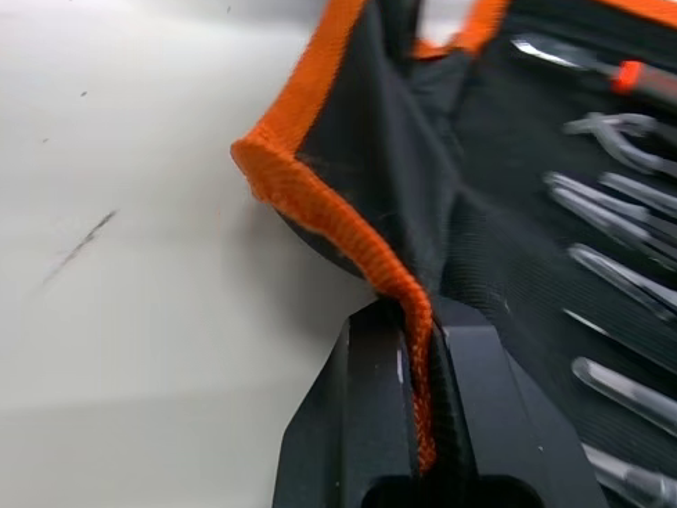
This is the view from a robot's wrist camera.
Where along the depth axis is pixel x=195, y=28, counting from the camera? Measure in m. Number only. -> 0.16
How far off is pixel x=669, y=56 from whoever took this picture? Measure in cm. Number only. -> 17
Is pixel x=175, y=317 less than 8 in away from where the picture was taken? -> yes
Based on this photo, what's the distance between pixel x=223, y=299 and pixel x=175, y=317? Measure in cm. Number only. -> 1
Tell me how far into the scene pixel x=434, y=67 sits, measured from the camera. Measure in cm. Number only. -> 15
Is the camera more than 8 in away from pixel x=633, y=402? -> no
